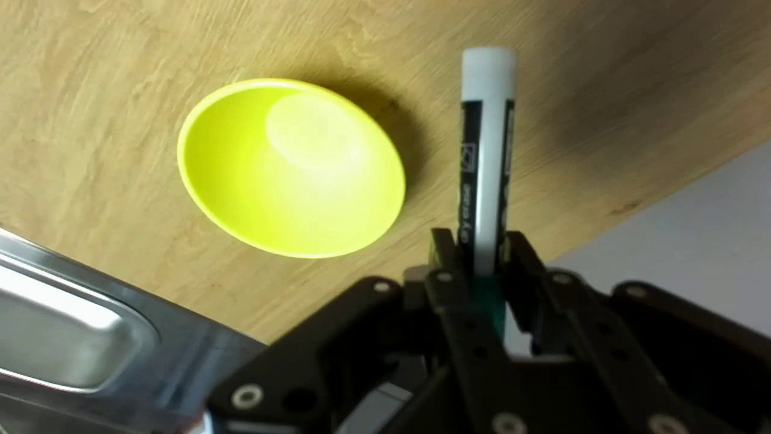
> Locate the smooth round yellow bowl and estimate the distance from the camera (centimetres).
x=241, y=167, 37.4 cm
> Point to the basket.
basket not visible
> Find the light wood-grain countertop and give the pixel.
x=90, y=121
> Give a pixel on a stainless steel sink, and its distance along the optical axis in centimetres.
x=54, y=344, 67.4 cm
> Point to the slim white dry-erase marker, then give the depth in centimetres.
x=489, y=150, 14.0 cm
